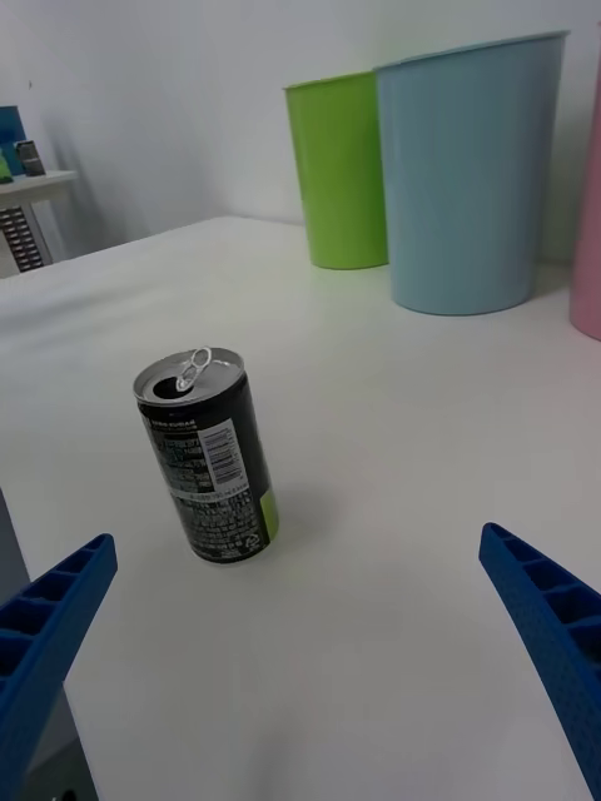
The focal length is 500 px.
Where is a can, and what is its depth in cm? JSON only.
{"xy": [200, 421], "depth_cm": 21.3}
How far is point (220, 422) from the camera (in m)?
0.217
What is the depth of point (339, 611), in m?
0.226
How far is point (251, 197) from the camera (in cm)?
104.1
